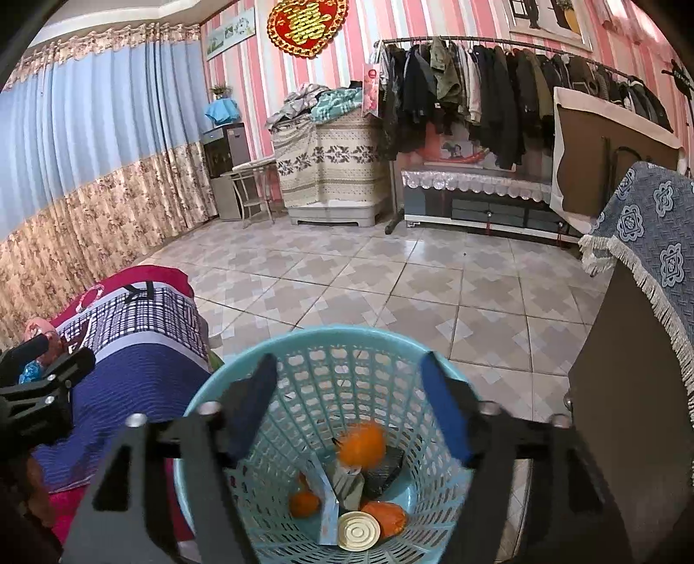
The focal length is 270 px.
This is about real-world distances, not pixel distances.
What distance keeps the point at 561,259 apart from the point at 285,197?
2.059 meters

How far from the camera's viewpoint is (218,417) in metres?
0.068

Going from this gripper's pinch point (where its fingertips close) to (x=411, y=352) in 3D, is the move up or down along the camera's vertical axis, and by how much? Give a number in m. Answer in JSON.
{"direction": "down", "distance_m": 0.026}

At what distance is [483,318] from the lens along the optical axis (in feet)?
3.187

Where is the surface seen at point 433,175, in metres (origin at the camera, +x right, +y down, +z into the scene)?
(0.558, -0.713, 1.589)

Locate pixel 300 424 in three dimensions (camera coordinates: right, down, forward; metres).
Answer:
(-0.062, 0.182, 0.310)

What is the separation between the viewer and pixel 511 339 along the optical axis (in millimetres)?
848

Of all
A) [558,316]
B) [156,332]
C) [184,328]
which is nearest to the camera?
[156,332]

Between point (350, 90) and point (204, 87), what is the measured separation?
2.024 metres

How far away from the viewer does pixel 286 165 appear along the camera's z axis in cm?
186.9

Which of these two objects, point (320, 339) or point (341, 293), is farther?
point (341, 293)

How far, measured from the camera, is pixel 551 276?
1140 mm

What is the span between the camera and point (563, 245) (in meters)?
1.397

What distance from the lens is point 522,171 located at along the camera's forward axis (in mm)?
1539

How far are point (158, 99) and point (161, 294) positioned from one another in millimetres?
2819

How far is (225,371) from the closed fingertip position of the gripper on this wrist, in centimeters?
16.4

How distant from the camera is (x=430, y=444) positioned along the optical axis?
0.246 m

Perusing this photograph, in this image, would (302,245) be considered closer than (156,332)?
No

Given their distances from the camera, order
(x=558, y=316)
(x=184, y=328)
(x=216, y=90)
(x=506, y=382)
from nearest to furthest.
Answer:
(x=184, y=328) → (x=506, y=382) → (x=558, y=316) → (x=216, y=90)

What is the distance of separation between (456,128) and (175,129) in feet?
8.797

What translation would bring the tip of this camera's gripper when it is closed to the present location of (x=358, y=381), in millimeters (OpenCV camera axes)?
(11, 76, 166)

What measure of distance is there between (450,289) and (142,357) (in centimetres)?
116.9

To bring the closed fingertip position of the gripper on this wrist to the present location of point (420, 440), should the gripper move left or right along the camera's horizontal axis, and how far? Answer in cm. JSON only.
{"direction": "right", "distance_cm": 8.4}

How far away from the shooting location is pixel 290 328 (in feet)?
3.488

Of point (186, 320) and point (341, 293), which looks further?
point (341, 293)

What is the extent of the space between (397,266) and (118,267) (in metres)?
2.515

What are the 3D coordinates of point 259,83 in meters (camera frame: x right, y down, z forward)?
(-0.882, -2.001, 1.993)
